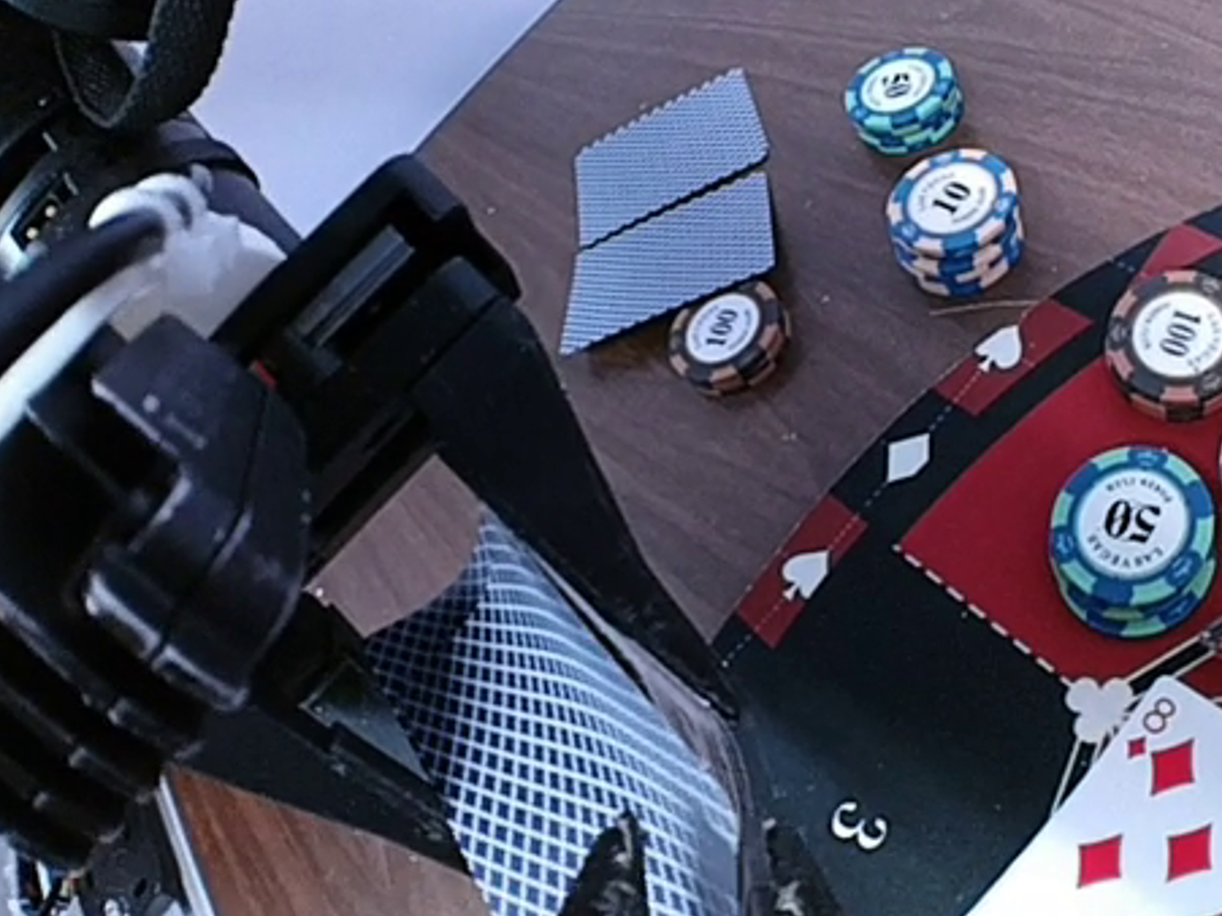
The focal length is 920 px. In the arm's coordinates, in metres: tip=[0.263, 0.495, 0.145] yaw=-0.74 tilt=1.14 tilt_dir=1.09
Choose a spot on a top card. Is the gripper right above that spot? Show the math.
Top card: at (537, 746)
Spot straight below the gripper: (967, 906)
Offset right in the image ≈ -0.037 m
Offset up in the image ≈ 0.022 m
Image right, in the arm's axes = (cos(yaw), sin(yaw)) = (cos(-0.74), sin(-0.74)) = (0.738, -0.674)
Image up, in the arm's axes = (-sin(yaw), cos(yaw)) = (0.674, 0.738)
Move = offset right × image right + offset up × image up = -0.037 × (0.738, -0.674) + 0.022 × (0.674, 0.738) = (-0.012, 0.041) m
Target = tip + move = (0.263, 0.495) + (-0.012, 0.041) = (0.251, 0.536) m
Distance to move = √((-0.012)² + 0.041²) = 0.043 m
Lined up (within 0.02 m)? 0.043 ≥ 0.02, so no
